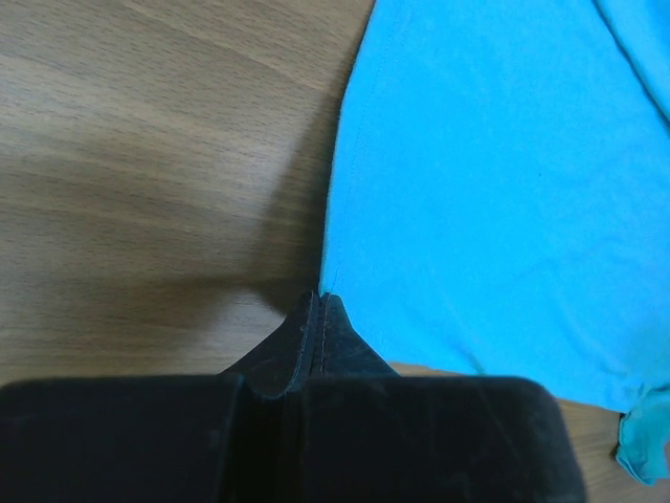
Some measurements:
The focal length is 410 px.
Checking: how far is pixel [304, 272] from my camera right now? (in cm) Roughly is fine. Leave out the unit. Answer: 18
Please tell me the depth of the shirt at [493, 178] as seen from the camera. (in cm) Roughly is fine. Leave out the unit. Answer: 23
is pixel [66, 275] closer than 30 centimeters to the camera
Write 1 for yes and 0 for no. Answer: 1
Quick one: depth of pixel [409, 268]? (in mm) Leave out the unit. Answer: 206
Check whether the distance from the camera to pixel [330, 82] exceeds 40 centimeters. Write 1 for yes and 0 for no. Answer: 0
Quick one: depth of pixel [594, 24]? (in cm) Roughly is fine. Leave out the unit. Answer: 25
